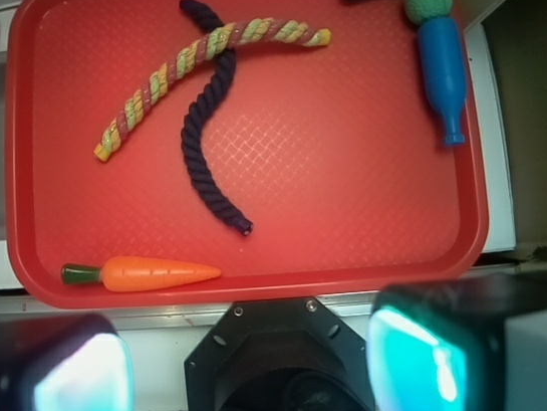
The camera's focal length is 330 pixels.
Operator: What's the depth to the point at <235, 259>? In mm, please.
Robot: Estimated at 289 mm.
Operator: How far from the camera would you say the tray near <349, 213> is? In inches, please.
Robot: Approximately 11.8 in.
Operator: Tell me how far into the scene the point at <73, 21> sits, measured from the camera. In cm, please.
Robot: Roughly 29.6 cm.
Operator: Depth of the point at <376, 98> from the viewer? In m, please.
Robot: That's 0.310 m.
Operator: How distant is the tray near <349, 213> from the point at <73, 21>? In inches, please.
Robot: 12.5 in
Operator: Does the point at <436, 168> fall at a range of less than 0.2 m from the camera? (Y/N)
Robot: N.
